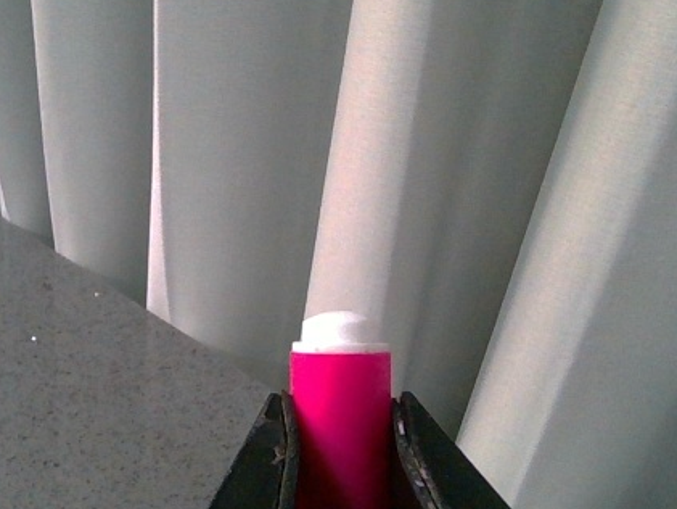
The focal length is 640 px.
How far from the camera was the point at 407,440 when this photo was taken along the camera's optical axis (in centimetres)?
8.5

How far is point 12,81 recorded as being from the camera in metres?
0.518

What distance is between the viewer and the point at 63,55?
0.451 m

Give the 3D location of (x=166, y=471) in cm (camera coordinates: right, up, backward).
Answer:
(-10.1, -12.7, -36.4)

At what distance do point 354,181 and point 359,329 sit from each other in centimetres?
25.2

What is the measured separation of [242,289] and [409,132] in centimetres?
19.1

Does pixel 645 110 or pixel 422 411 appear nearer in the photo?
pixel 422 411

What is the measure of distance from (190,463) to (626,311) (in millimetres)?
249

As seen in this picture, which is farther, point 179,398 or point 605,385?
point 179,398

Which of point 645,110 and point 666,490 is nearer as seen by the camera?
point 645,110

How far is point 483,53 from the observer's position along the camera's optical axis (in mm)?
324

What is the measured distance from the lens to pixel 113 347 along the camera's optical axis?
45.7 centimetres

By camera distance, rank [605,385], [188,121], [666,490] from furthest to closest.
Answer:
[188,121], [666,490], [605,385]

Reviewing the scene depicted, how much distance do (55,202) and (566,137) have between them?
417mm

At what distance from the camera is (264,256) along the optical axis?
1.439 ft

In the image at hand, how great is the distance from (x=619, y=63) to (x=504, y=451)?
7.94 inches

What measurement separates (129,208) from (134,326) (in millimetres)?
99

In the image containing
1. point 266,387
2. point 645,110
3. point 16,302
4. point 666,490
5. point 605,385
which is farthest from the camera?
point 16,302

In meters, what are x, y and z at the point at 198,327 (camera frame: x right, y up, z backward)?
(-0.107, -0.056, -0.479)

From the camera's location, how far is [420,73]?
0.308 meters

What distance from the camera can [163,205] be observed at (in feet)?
1.421

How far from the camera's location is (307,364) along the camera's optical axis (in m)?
0.093

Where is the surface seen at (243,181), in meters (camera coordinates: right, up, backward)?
(-0.062, 0.047, -0.411)
